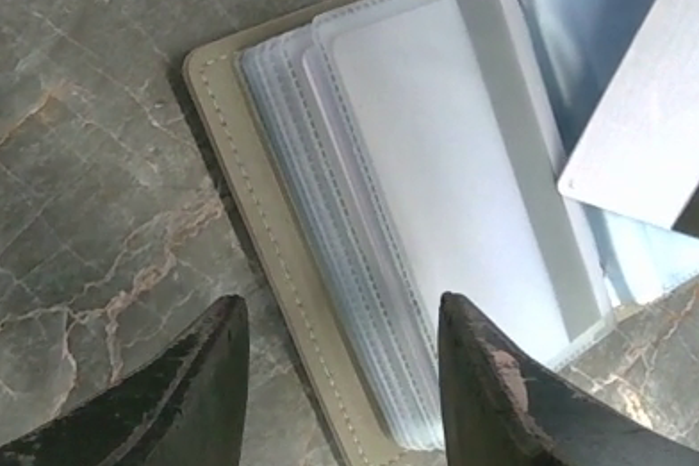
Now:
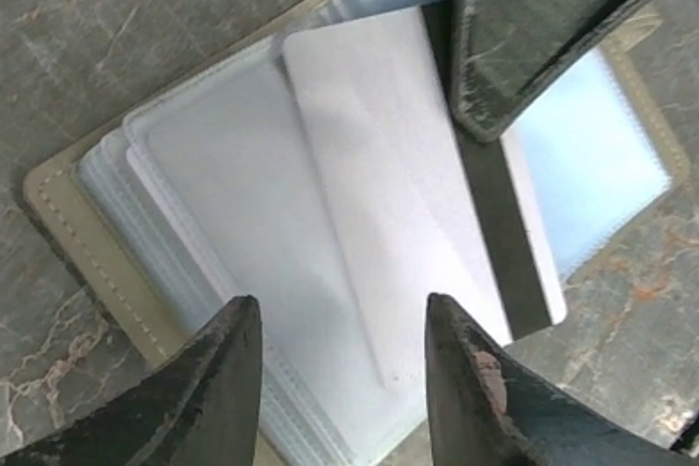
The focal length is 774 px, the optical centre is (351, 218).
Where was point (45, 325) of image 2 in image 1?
[111, 252]
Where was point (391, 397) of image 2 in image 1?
hidden
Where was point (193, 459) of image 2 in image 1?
on the gripper
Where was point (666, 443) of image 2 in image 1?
out of view
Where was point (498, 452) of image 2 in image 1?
on the gripper
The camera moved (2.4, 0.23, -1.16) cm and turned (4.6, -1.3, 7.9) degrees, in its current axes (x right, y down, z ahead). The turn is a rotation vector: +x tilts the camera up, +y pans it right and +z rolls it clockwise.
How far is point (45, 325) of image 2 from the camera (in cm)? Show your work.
Same point in image 1: (111, 252)
Lens distortion: small
With the camera's turn undone = (111, 252) rotated by (-4.6, 1.3, -7.9) degrees = (139, 346)
Shift in x = 139 - 45 = 94 px
Pixels from centre = 139 - 351 = -212 px
Depth = (focal length × move right - pixels from centre × move ahead) / shift = (774 × 2.4 - (-212) × (-1.16)) / 94 = (1857.6 - 245.92) / 94 = 1611.68 / 94 = 17.1 cm
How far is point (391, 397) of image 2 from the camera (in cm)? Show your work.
Same point in image 1: hidden, so can't triangulate
Estimated depth ≈ 17.8 cm
